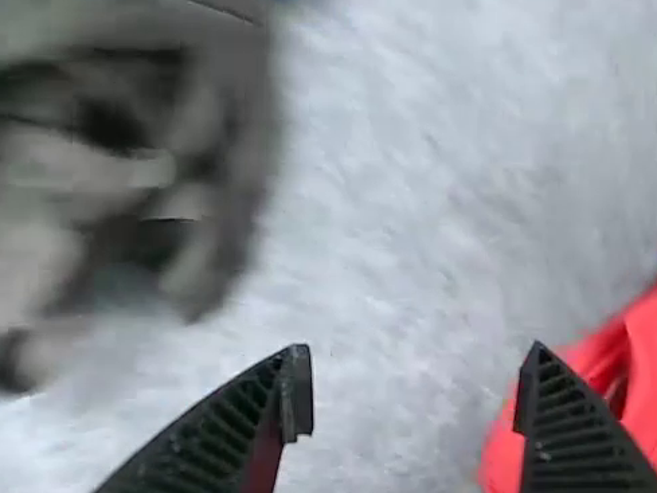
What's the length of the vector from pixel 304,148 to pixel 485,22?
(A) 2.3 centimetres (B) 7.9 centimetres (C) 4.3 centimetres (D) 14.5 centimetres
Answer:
(B)
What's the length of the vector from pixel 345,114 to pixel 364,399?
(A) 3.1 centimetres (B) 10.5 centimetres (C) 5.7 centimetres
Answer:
(B)
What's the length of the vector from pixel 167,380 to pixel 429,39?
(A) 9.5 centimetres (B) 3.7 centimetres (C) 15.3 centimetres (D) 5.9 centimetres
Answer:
(C)
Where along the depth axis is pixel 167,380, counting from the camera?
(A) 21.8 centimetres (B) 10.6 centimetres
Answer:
(A)
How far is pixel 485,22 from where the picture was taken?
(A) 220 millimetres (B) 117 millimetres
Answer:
(A)
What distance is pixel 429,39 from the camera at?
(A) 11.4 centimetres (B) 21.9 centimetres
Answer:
(B)
